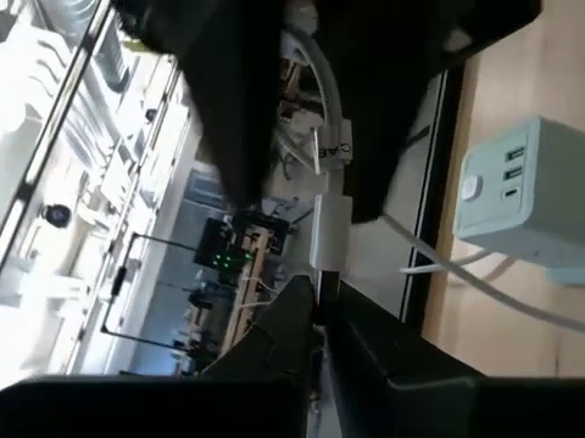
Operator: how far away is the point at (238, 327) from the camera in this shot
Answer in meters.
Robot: 2.9 m
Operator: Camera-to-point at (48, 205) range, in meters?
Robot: 3.9 m
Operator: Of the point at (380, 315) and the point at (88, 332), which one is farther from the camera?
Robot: the point at (88, 332)
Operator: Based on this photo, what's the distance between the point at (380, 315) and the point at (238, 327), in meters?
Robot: 3.0 m
